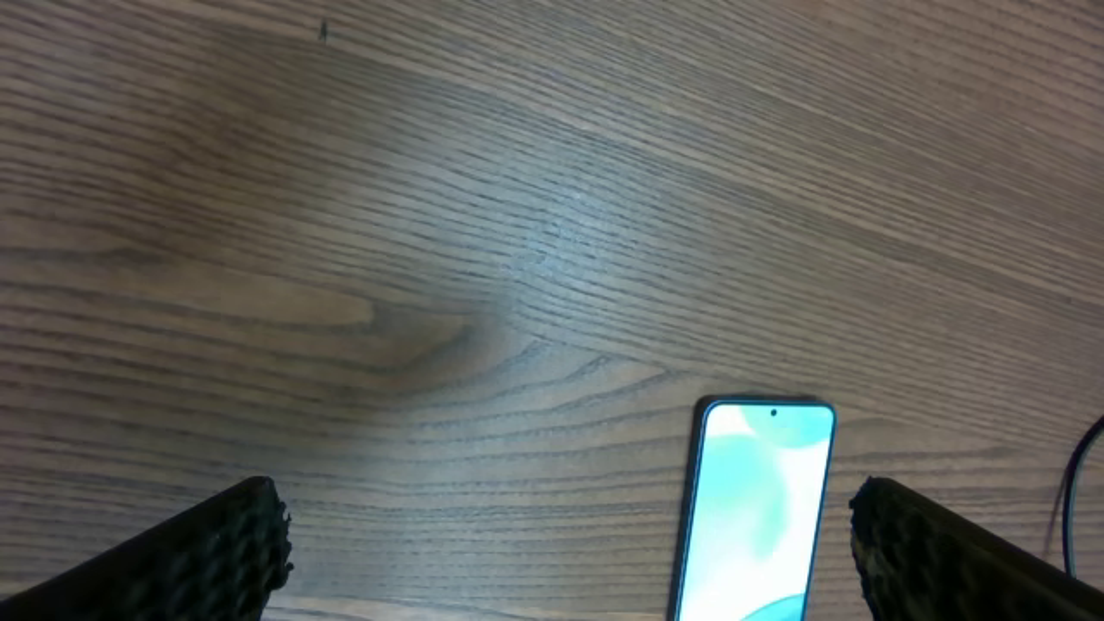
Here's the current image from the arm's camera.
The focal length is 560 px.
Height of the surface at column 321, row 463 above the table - 0 cm
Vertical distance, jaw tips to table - 14 cm
